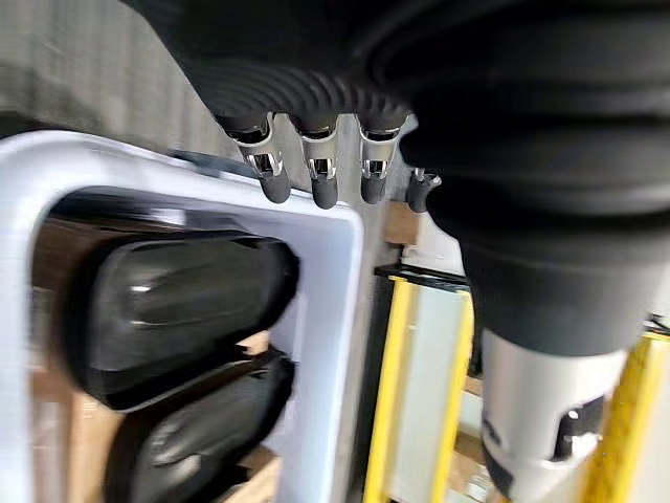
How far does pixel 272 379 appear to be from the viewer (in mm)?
426

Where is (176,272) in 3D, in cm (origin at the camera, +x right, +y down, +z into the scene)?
(-13.9, 0.2, 27.5)

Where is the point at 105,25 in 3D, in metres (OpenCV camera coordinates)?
(-0.378, -0.391, 0.517)

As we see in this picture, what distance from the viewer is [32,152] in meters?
0.143

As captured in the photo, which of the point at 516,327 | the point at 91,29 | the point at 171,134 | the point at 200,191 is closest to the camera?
the point at 516,327

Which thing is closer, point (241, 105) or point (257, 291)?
point (241, 105)

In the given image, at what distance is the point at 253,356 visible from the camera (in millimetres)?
384

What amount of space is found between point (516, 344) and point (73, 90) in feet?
2.243

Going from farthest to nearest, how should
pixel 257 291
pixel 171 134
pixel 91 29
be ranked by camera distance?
pixel 171 134 → pixel 91 29 → pixel 257 291

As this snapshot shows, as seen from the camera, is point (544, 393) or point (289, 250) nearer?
point (544, 393)

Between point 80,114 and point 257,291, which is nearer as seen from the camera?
point 257,291

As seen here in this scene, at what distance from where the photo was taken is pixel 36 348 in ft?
0.703

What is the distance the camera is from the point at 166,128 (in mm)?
632

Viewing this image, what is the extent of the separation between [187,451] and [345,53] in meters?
0.373

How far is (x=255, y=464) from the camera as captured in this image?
16.70 inches

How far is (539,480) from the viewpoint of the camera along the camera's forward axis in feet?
0.244

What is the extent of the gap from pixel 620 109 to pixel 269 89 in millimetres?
71

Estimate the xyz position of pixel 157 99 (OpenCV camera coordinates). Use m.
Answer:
(-0.343, -0.319, 0.608)

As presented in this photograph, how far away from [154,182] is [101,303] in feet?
0.284

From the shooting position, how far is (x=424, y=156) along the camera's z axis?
6.5cm

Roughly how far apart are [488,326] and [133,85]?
718 mm

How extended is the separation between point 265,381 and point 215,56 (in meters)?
0.394

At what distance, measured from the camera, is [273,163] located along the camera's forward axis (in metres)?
0.149
